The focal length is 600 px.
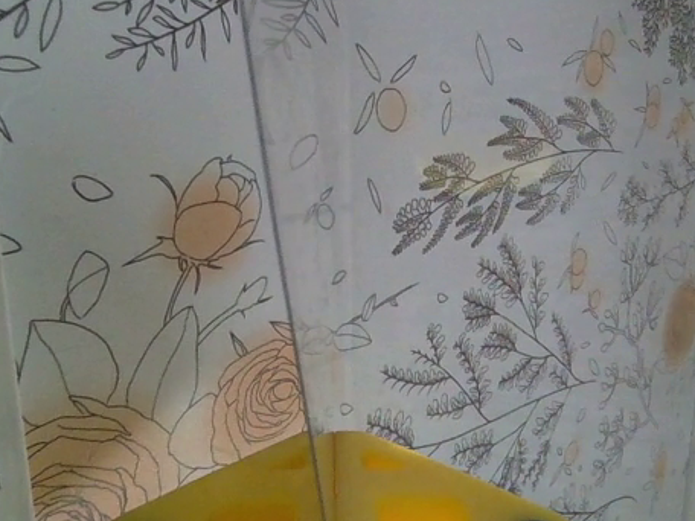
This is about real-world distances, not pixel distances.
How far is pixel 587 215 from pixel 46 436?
0.166 m

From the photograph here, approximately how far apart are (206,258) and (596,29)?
14.3 cm

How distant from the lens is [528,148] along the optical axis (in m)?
0.164

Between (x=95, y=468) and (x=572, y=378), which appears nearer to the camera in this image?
(x=95, y=468)

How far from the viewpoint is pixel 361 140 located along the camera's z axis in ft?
0.400

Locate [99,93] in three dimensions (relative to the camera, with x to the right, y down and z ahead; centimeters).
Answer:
(-3.7, -2.5, 8.5)

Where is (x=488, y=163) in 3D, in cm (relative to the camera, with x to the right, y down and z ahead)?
(3.6, -2.5, 15.3)

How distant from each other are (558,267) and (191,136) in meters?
0.129

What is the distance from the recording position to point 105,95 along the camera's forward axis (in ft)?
0.281

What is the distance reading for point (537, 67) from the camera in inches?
6.33

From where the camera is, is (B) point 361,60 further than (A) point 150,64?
Yes

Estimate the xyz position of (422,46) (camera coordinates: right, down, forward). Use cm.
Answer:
(1.6, -4.7, 13.0)

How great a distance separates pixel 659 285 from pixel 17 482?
0.237 metres

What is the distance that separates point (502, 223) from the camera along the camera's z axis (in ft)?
0.528

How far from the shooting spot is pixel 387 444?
85 mm

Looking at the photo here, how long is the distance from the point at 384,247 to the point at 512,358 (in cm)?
6.7

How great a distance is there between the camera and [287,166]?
11.0 centimetres

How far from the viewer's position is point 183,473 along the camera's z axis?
0.347 feet

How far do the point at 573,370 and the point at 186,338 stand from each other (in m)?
0.147

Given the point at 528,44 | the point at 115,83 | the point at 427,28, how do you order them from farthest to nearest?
the point at 528,44, the point at 427,28, the point at 115,83

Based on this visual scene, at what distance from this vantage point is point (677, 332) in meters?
0.266

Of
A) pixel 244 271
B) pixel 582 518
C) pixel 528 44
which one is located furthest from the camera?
pixel 582 518
